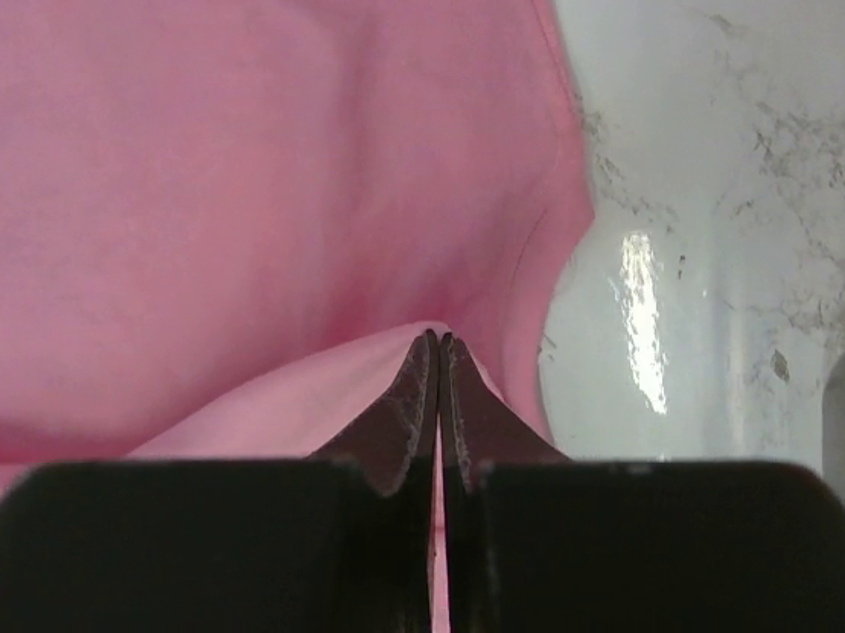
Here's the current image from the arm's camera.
To line the gripper up with the pink cloth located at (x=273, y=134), it needs to move 0.07 meters to the left.
The along-axis distance from the fingertips to the pink cloth works out to 0.12 meters.
